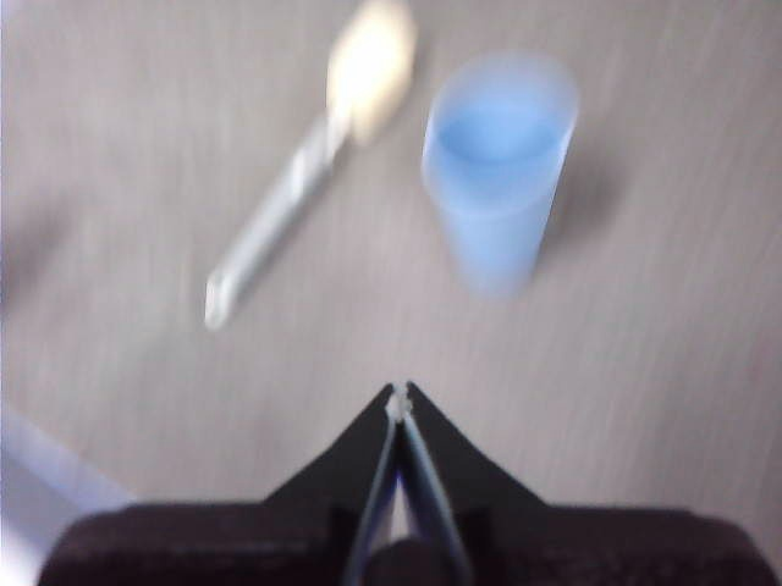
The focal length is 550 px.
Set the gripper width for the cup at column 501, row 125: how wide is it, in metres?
0.080m
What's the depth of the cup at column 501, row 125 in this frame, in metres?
0.354m
